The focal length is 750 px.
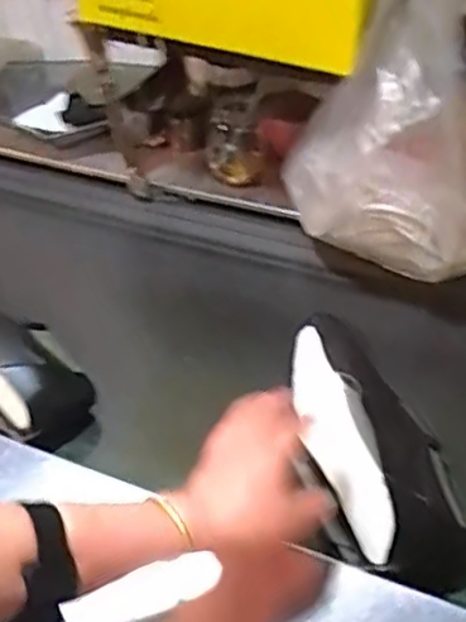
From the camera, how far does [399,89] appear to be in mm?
744

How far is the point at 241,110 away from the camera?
42.82 inches

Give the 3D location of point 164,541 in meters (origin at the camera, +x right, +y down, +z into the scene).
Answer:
(-0.047, 0.157, 0.515)

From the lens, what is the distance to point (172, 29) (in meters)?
0.891

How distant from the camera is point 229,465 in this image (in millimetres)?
588

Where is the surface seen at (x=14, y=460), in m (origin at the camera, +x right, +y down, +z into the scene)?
(-0.208, 0.142, 0.713)

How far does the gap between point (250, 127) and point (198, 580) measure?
67.4cm

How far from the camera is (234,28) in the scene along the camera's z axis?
3.004 ft

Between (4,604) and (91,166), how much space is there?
2.695ft

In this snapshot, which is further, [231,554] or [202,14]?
[202,14]

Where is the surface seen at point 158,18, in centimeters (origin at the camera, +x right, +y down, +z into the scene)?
(-8.9, -35.1, 88.1)

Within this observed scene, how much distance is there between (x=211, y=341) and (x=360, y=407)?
30.0 centimetres

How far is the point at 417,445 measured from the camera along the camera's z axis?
2.302 ft

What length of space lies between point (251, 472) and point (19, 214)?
0.807 meters

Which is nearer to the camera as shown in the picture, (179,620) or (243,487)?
(243,487)

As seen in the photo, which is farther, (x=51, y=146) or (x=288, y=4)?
(x=51, y=146)

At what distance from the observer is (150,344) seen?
936mm

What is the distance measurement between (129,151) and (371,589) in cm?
82.8

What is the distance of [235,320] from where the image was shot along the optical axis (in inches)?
37.69

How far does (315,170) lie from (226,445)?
44.5 centimetres

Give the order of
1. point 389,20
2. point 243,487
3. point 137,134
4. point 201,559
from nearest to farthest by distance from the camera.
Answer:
point 243,487, point 201,559, point 389,20, point 137,134

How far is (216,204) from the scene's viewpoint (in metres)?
1.090

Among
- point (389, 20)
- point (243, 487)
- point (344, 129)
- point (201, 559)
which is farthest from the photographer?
point (344, 129)
